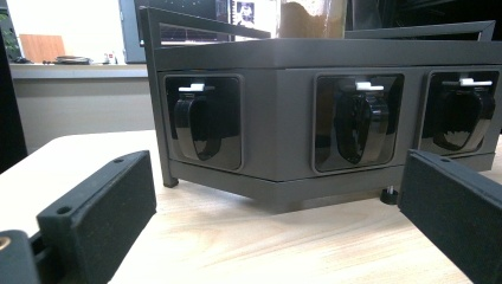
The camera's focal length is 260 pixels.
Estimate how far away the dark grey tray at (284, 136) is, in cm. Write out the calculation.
Physical span ~ 12.5 cm
Edge pixels: (310, 198), (325, 40)
Apparent span = sqrt((325 - 310)**2 + (198 - 40)**2) = 159 px
Depth = focal length * physical span / apparent span = 260 * 12.5 / 159 = 20.4 cm
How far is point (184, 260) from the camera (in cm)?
17.2
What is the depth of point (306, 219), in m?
0.217
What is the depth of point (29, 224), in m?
0.208
